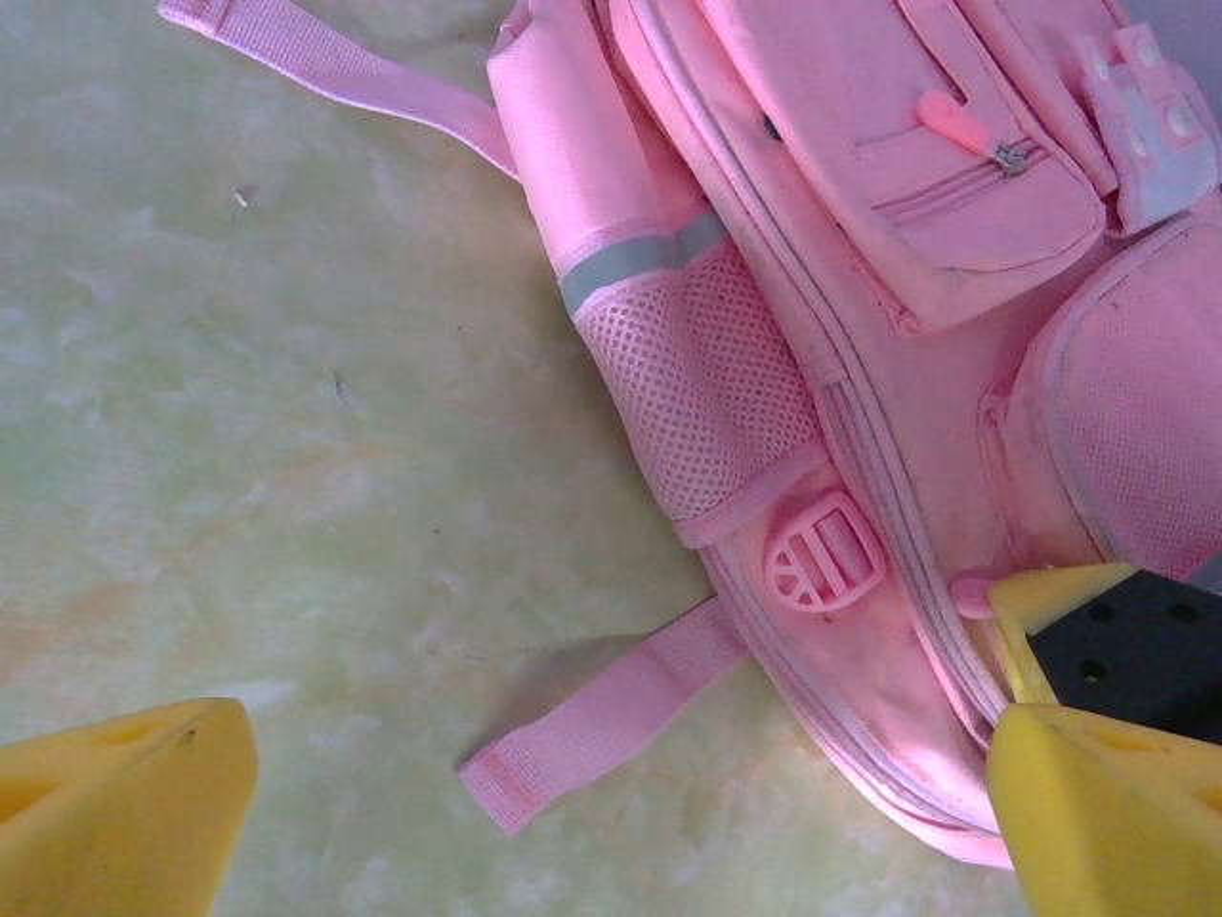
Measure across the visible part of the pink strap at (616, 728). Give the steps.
Real size ≈ 2.9 cm
Edges: (586, 684), (634, 755)
Apparent size = √((634 − 586)² + (755 − 684)²) = 86 px
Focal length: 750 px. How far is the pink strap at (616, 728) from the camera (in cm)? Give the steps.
Depth = focal length × real size ÷ apparent size = 750 × 2.9 ÷ 86 = 25.3 cm
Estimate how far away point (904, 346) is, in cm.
22.1
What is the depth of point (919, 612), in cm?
22.4
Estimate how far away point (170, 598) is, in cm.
19.0
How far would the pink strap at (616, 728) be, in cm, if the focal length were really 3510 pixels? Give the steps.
Depth = focal length × real size ÷ apparent size = 3510 × 2.9 ÷ 86 = 118.4 cm
